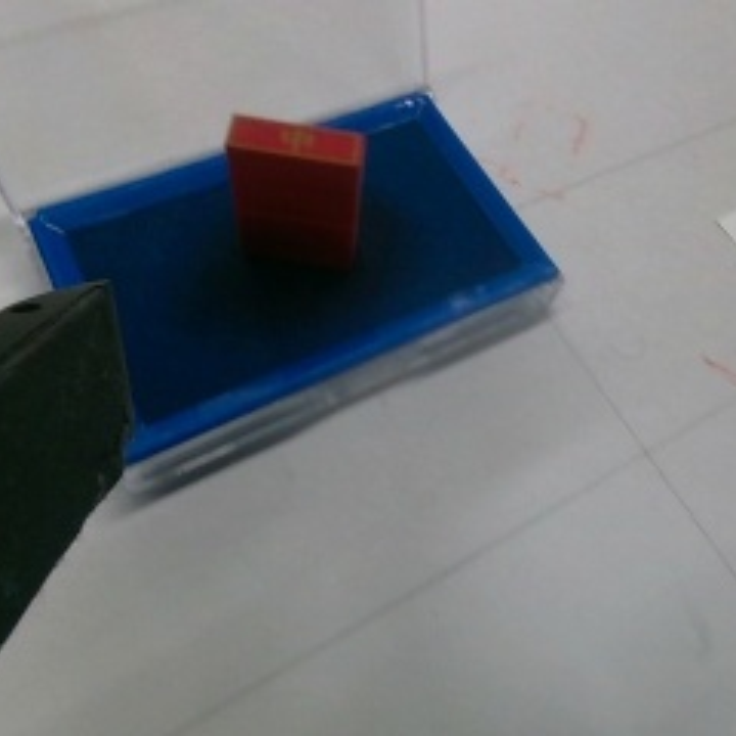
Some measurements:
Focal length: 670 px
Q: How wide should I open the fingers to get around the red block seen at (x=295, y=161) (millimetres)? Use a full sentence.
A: Width-wise, the red block seen at (x=295, y=161) comes in at 32 millimetres.
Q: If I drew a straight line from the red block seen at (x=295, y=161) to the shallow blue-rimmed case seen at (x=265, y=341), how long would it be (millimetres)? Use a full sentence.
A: The real-world distance between the red block seen at (x=295, y=161) and the shallow blue-rimmed case seen at (x=265, y=341) is approximately 49 millimetres.
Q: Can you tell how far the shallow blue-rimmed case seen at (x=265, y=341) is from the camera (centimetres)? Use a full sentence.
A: In camera coordinates, the shallow blue-rimmed case seen at (x=265, y=341) has a depth of 17.9 centimetres.
